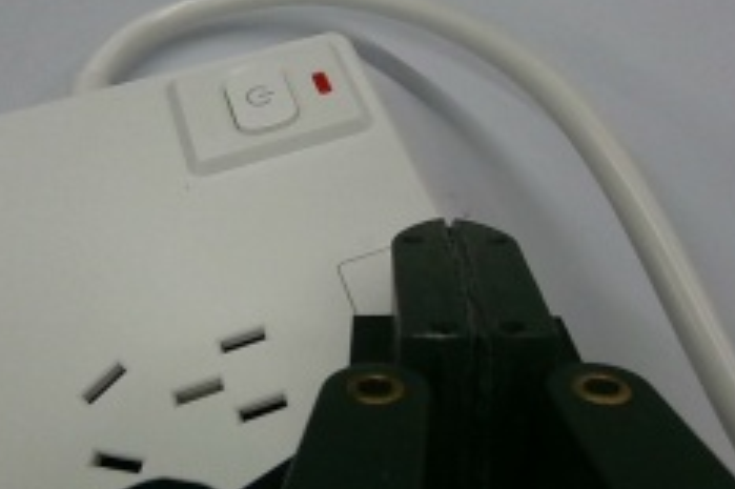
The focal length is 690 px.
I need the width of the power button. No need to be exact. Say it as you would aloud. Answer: twelve millimetres
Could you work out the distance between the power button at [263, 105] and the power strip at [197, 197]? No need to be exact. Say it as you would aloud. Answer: twenty-four millimetres
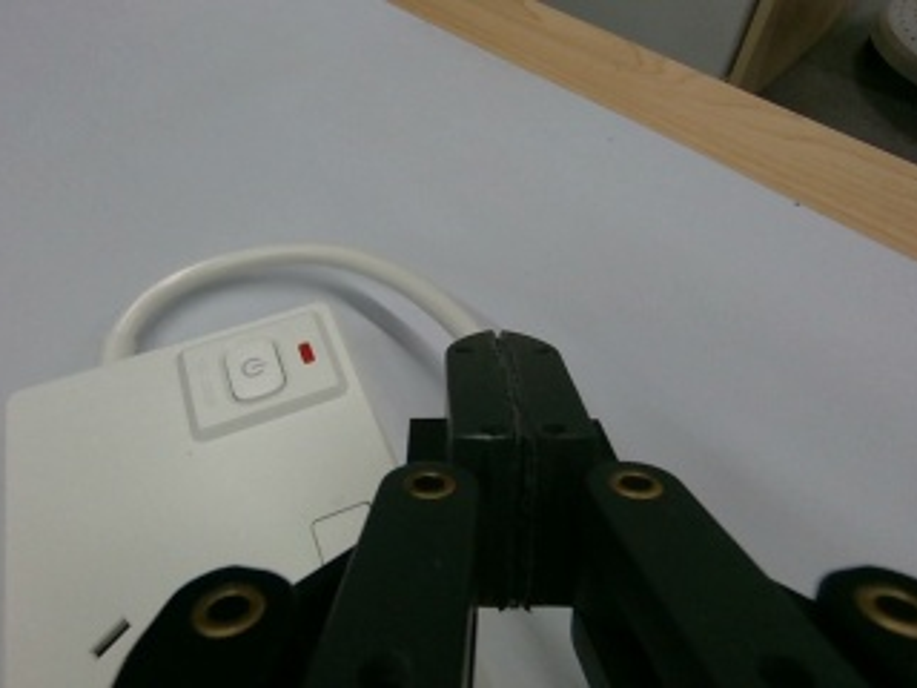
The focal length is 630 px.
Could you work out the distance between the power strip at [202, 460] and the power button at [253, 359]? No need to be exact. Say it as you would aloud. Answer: twenty-eight millimetres
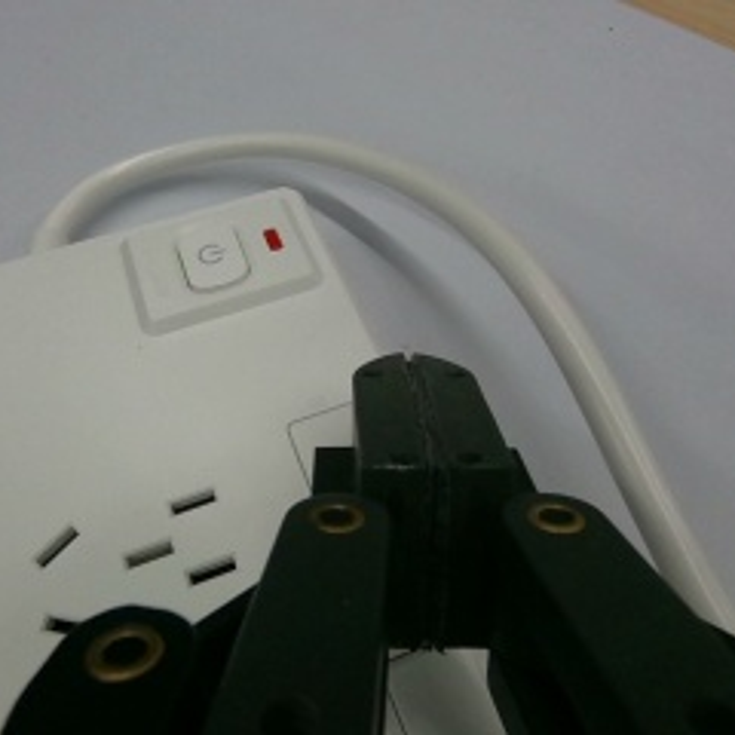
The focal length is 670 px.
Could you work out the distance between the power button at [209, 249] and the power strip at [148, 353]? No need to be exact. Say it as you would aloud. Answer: twenty-seven millimetres
